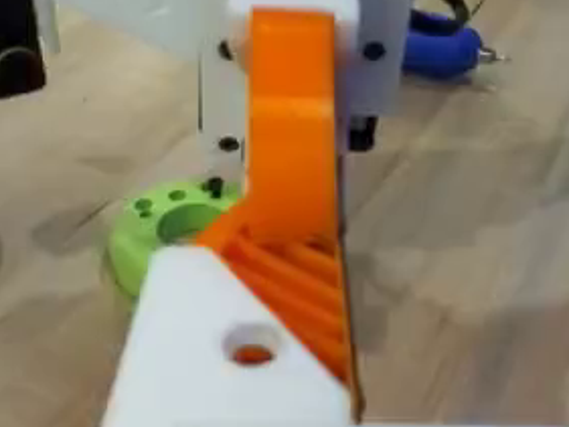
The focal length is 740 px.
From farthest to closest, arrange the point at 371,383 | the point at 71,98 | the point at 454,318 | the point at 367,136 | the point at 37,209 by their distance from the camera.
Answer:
the point at 71,98 > the point at 37,209 > the point at 454,318 > the point at 371,383 > the point at 367,136

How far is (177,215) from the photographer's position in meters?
0.415

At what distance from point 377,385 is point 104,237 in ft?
0.584

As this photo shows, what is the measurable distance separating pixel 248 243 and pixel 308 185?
0.057ft

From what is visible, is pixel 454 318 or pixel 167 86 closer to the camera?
pixel 454 318

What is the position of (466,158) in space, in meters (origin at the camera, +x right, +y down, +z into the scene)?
(0.121, -0.036, 0.479)

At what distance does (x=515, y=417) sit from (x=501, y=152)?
0.681 ft

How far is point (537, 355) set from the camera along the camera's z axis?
1.165ft

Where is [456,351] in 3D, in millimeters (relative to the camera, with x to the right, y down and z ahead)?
(84, 67, 359)

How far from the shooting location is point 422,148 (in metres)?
0.489

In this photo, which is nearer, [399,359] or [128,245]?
[399,359]

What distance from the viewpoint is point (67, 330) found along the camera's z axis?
375mm

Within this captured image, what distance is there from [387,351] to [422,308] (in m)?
0.034

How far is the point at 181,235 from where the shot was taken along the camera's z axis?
42.0 centimetres

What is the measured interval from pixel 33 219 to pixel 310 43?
0.317 metres

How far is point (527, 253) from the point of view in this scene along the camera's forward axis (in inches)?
16.14

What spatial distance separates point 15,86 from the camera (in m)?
0.319

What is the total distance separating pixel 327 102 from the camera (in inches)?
6.17

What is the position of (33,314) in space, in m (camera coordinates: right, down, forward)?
(-0.124, 0.050, 0.384)

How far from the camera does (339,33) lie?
17.0 centimetres

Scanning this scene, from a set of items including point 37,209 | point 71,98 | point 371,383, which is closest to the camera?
point 371,383

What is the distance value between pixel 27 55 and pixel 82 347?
0.461 ft

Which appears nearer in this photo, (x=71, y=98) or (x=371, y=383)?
(x=371, y=383)
